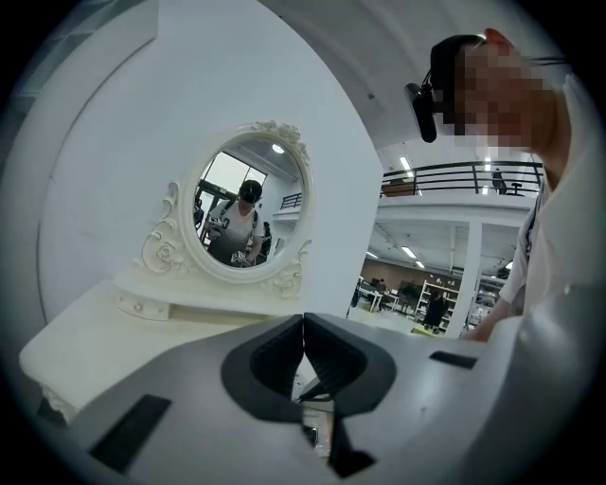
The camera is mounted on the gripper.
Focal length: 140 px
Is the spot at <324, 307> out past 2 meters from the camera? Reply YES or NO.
NO.
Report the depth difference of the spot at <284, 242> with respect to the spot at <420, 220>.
Around -1.593 meters.
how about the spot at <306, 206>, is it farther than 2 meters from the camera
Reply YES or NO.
NO.
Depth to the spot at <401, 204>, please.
Around 2.445 meters.
